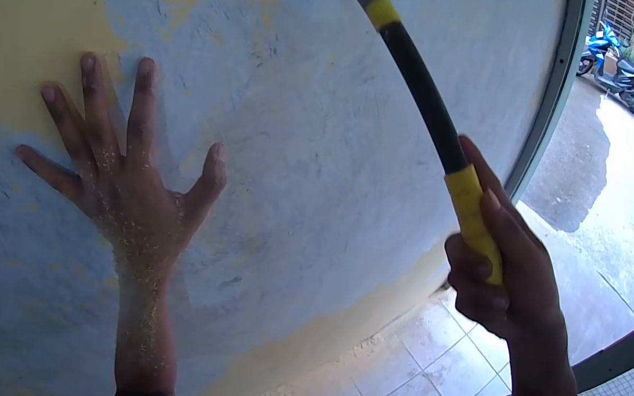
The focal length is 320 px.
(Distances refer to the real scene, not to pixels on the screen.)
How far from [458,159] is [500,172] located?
2.676 ft

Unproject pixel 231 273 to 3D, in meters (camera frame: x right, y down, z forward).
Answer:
(-0.112, 0.104, 0.417)

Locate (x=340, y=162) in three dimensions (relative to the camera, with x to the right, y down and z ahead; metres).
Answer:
(0.028, -0.041, 0.379)

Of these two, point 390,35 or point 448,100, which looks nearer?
point 390,35

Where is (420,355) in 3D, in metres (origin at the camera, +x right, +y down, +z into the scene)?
(0.535, 0.791, 1.418)

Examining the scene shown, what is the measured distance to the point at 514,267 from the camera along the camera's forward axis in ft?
0.612

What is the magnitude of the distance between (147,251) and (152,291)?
0.144ft

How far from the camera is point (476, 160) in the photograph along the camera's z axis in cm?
20.6

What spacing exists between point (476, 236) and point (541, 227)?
234.8cm

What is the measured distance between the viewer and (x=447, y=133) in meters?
0.201

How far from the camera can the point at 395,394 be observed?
51.41 inches

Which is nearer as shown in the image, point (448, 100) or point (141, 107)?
point (141, 107)

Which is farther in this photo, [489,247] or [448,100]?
[448,100]

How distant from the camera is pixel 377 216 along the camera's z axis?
533 millimetres

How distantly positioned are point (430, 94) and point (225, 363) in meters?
0.735

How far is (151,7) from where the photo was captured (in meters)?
0.161

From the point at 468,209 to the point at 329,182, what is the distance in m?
0.213

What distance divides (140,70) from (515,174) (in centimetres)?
114.5

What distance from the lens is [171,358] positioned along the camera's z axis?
0.322 meters

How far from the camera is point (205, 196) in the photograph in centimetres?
23.0

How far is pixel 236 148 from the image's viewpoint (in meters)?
0.280
